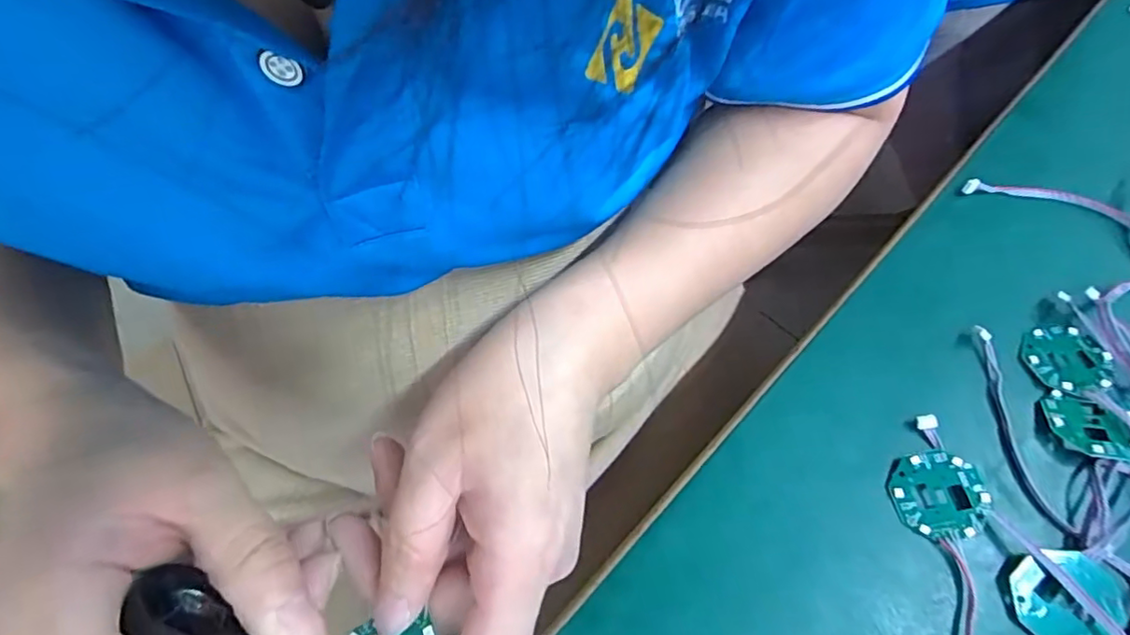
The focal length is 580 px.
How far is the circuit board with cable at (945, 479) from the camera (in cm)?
23.7
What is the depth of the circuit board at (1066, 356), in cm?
25.8
